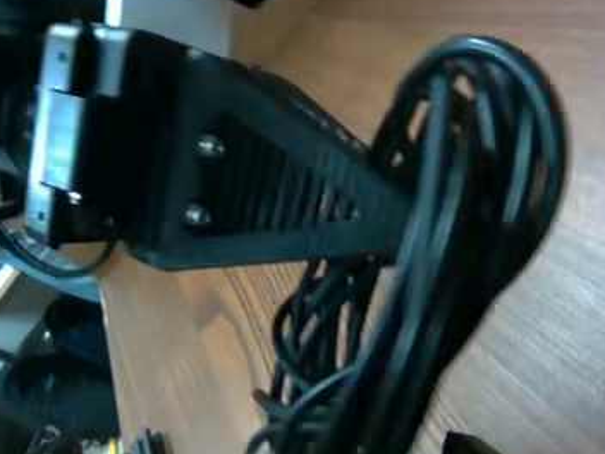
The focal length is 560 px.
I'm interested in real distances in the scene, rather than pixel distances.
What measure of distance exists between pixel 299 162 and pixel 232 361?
383 millimetres

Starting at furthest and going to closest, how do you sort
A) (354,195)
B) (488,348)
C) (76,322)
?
1. (76,322)
2. (488,348)
3. (354,195)

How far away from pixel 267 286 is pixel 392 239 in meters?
0.389

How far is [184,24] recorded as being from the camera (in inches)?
7.48

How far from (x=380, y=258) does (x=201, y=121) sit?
0.063 meters

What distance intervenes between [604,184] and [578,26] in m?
0.148

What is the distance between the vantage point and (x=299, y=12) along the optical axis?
805 millimetres

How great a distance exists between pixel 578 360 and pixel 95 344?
2099mm

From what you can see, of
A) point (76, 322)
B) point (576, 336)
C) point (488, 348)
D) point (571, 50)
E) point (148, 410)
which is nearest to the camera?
point (576, 336)

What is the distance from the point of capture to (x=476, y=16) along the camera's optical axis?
0.518 metres

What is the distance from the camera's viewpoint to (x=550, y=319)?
1.040 feet

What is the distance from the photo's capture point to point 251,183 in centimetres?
15.8

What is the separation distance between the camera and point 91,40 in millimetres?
151

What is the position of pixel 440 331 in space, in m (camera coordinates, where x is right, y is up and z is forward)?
(0.029, -0.022, 0.119)

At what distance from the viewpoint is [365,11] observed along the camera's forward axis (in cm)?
68.0

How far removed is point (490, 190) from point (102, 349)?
222.0 centimetres

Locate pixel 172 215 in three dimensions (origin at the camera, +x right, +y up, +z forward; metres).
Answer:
(-0.038, 0.003, 0.163)

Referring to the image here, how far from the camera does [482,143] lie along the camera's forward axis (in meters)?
0.125

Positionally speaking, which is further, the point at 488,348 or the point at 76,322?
the point at 76,322

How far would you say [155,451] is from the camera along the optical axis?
0.491 m

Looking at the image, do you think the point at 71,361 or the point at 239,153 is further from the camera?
the point at 71,361

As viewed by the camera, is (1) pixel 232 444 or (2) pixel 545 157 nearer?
(2) pixel 545 157

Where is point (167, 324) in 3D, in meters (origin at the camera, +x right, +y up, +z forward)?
(-0.155, -0.111, 0.624)
